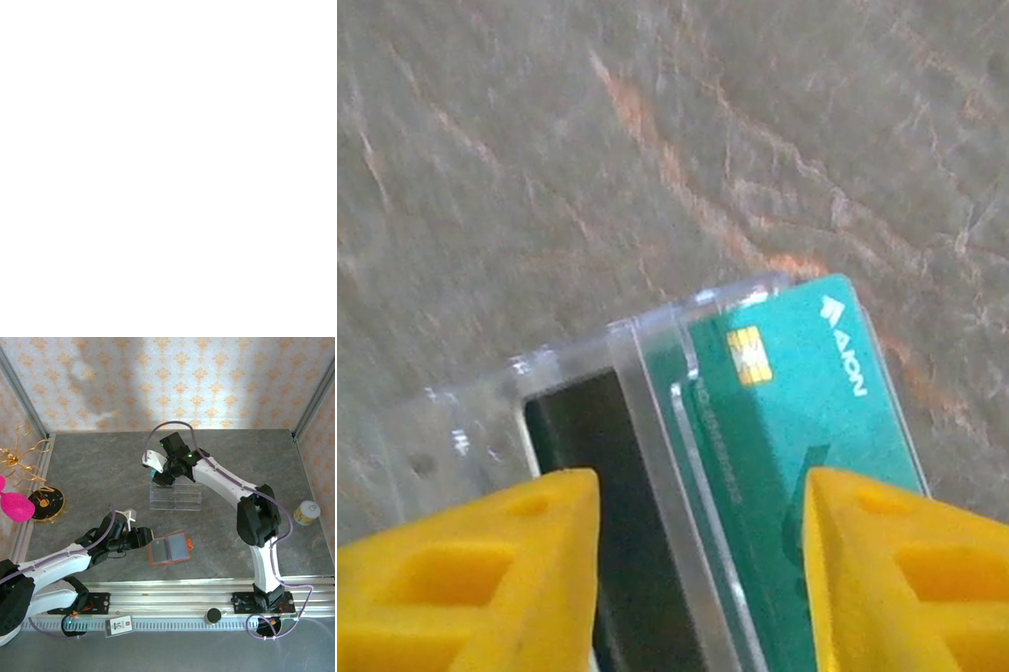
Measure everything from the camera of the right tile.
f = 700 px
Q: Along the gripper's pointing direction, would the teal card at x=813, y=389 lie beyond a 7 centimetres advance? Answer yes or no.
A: No.
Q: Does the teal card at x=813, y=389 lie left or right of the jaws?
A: Right.
